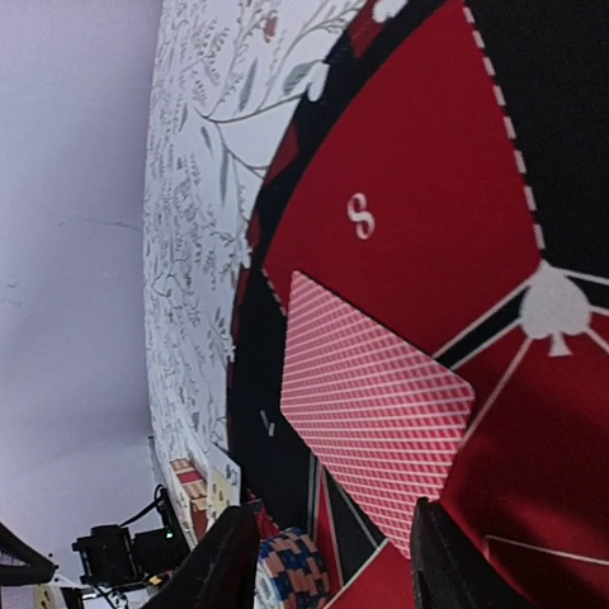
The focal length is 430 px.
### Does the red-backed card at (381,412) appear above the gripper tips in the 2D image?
Yes

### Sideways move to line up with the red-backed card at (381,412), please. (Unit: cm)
Right by 1.5 centimeters

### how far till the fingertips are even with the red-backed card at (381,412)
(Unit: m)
0.034 meters

